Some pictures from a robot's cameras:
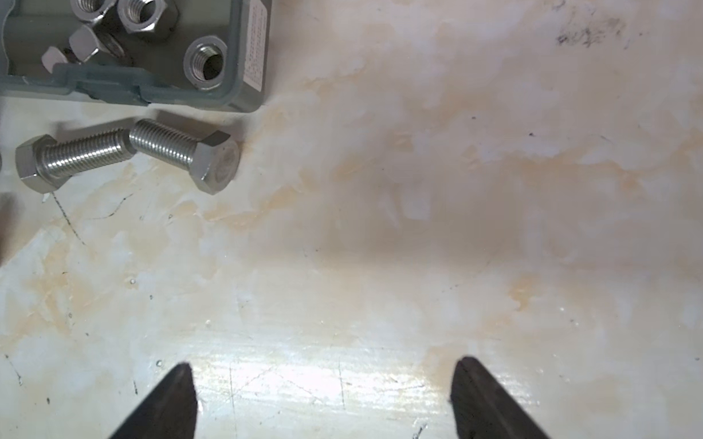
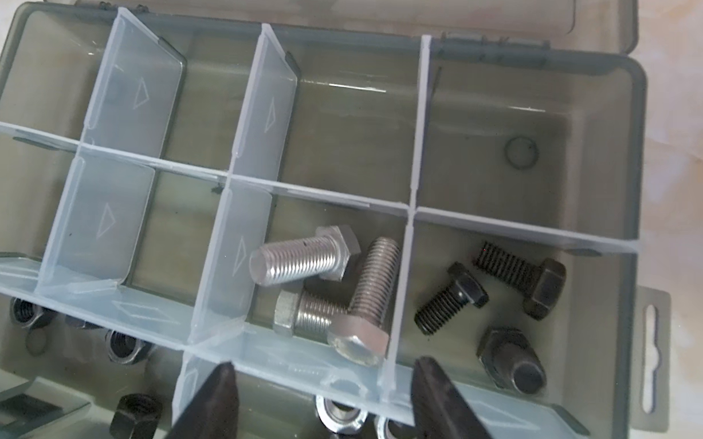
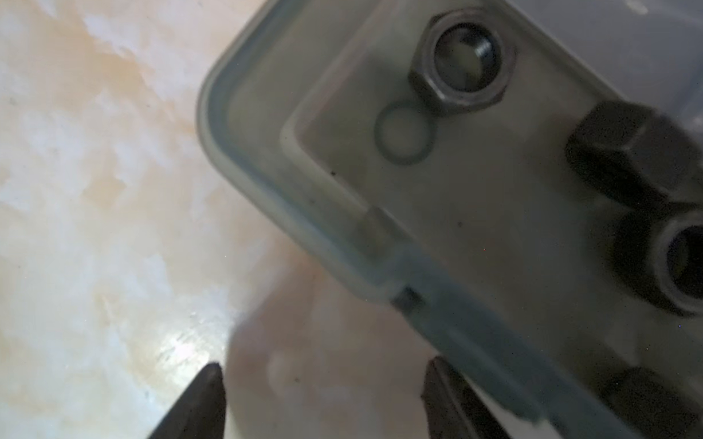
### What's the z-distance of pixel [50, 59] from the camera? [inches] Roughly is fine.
4

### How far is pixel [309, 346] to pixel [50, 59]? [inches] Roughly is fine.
4

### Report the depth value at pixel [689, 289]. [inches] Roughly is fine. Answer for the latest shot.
4

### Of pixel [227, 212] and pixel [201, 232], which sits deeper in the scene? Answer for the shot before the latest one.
pixel [201, 232]

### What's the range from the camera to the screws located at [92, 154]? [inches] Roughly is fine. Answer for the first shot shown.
7

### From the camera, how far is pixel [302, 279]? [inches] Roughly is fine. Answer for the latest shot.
4

